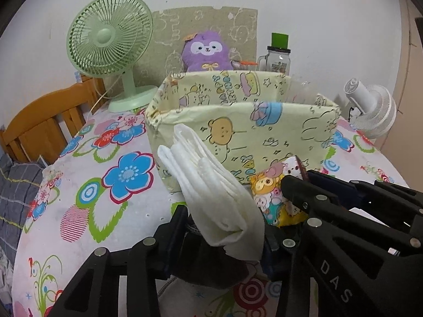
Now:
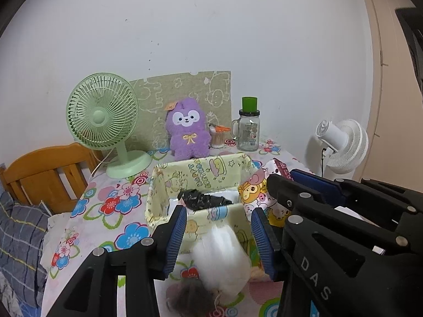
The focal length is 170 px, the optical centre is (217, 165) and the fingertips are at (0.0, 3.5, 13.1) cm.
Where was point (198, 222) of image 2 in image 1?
[235, 124]
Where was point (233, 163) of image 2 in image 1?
[269, 82]
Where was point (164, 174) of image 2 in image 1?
[179, 87]
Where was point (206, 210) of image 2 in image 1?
[250, 103]
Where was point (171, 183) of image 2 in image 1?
[188, 99]
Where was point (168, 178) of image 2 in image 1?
[185, 92]
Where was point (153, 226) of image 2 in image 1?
[156, 123]
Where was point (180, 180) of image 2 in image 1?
[201, 97]
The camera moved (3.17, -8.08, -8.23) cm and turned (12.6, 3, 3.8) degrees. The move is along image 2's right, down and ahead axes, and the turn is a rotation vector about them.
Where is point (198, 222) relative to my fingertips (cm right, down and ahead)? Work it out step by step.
In image 1: (235, 124)
Lens distortion: small
Corrected for the turn = (235, 124) rotated by (-12.6, -3, -3.8) degrees = (224, 161)
Disparity in y = 161 - 222 = -61 px
Pixels from centre = 161 - 165 = -4 px
Depth = (focal length * move down - pixels from centre * move ahead) / disparity = (170 * (-8.08) - (-4) * (-8.23)) / (-61) = (-1373.6 - 32.92) / (-61) = -1406.52 / (-61) = 23.1 cm
Right of the camera ~ -2.7 cm
Down from the camera ~ 8.0 cm
From the fingertips = (right, down, depth) - fingertips = (-2.7, 8.0, 23.1) - (0.0, 3.5, 13.1) = (-2.7, 4.5, 10.0) cm
Between the fingers? no
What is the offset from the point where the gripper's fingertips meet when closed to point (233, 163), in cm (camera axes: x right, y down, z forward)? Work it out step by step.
In image 1: (269, 82)
Lens distortion: too large to triangulate
Depth by eye ~ 36.3 cm
Right of the camera ~ 3.4 cm
Down from the camera ~ -0.6 cm
From the fingertips = (right, down, depth) - fingertips = (3.4, -0.6, 36.3) - (0.0, 3.5, 13.1) = (3.4, -4.1, 23.2) cm
Between the fingers? no
